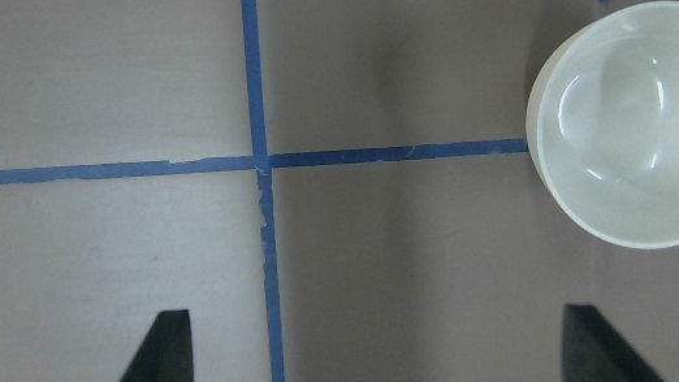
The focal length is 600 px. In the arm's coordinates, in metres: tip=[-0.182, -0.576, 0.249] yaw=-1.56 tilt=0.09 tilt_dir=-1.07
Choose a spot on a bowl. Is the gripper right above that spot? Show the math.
Bowl: at (632, 120)
Where the gripper would land: (319, 158)
Gap right in the image ≈ 0.221 m
Gap up in the image ≈ 0.021 m
Image right, in the arm's axes = (cos(yaw), sin(yaw)) = (cos(-1.56), sin(-1.56)) = (0.011, -1.000)
Image up, in the arm's axes = (-sin(yaw), cos(yaw)) = (1.000, 0.011)
Move = gap right × image right + gap up × image up = 0.221 × (0.011, -1.000) + 0.021 × (1.000, 0.011) = (0.023, -0.221) m
New position = tip + move = (-0.182, -0.576) + (0.023, -0.221) = (-0.159, -0.797) m
Length of the move = √(0.023² + (-0.221)²) = 0.222 m
Lined up (within 0.02 m)? 0.222 ≥ 0.02, so no
